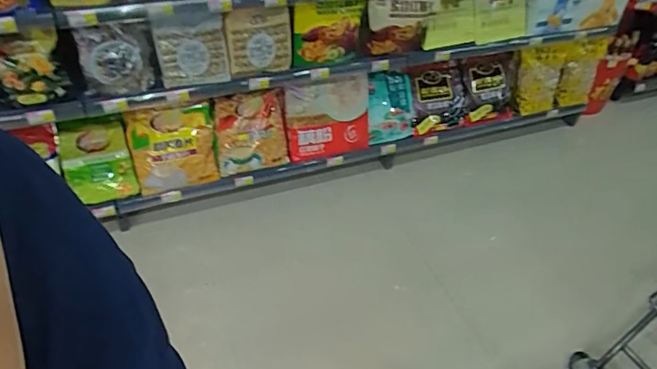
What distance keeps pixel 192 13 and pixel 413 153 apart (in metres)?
1.297

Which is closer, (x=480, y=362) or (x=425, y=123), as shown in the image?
(x=480, y=362)

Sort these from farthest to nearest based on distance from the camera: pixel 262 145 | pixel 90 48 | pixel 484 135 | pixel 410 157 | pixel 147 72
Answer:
pixel 484 135, pixel 410 157, pixel 262 145, pixel 147 72, pixel 90 48

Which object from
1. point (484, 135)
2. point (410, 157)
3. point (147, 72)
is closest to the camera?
point (147, 72)

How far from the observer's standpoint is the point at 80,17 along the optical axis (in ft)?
3.939

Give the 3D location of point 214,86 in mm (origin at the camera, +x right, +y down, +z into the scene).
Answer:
(-374, -322, 1538)

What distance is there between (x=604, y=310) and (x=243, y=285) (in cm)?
152.8

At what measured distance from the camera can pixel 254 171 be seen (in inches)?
69.87

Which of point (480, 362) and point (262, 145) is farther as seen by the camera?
point (262, 145)

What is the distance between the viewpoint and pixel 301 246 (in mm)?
2134

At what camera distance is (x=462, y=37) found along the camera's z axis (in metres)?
2.152

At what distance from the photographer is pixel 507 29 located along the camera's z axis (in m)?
2.421

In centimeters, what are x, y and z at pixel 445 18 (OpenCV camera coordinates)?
(50.0, -70.7, 199.9)

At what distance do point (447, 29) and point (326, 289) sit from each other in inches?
50.60

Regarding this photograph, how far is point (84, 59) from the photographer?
4.258 ft

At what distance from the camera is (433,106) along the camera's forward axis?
222.0 centimetres

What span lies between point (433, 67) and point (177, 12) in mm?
1203

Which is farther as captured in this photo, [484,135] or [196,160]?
[484,135]

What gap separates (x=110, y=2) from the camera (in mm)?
1226

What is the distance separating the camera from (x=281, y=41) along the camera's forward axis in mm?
1491

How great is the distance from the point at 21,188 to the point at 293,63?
1.423 meters

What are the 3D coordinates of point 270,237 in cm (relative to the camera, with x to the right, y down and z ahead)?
(-25.1, 22.8, 201.8)

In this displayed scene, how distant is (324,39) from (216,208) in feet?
2.618
